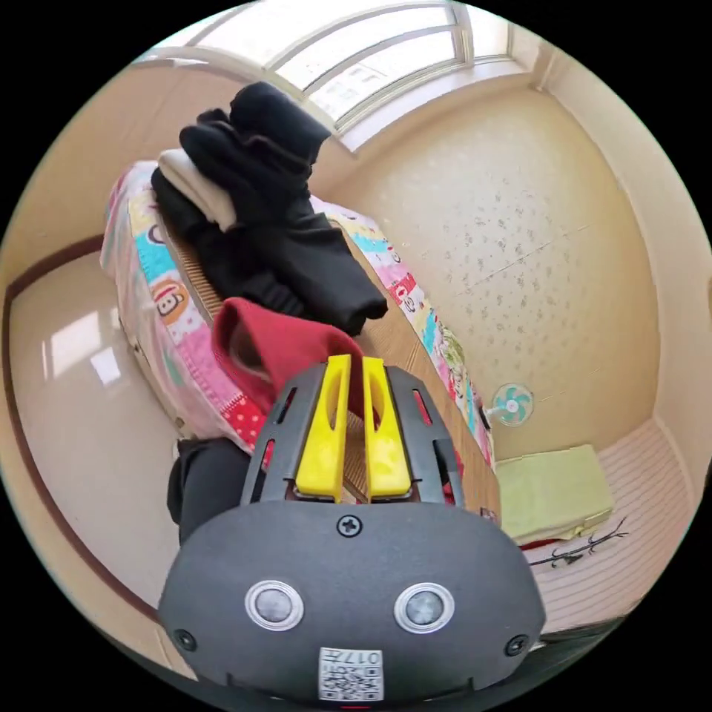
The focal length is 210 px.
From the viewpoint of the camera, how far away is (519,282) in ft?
4.122

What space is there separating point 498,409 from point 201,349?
1933mm

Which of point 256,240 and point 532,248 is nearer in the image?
point 256,240

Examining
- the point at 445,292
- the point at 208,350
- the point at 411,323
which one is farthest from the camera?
the point at 445,292

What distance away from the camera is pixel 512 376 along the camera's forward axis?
1.584 metres

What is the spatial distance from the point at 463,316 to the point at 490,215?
822mm

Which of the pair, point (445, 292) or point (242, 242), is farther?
point (445, 292)

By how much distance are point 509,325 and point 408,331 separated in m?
1.092

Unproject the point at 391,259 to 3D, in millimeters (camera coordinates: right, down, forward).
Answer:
(230, -740, 1375)

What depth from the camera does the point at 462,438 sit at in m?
1.002

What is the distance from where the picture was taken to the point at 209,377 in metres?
0.253

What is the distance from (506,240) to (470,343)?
0.886m

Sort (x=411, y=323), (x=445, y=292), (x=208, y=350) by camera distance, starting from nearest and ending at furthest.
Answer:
(x=208, y=350)
(x=411, y=323)
(x=445, y=292)

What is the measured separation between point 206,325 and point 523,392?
194.1 cm

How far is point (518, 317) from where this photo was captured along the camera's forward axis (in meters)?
1.371

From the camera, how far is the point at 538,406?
1574mm

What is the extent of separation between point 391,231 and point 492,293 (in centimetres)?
91.4

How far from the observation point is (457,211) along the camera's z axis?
1.179 metres

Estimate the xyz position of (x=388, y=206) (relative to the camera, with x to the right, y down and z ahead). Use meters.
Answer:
(0.220, -1.174, 1.305)

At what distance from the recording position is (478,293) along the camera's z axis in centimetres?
142.4

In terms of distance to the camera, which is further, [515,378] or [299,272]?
[515,378]

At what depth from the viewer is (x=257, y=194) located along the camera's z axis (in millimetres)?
225

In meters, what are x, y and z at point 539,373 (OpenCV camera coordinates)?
(1.623, 0.091, 1.461)
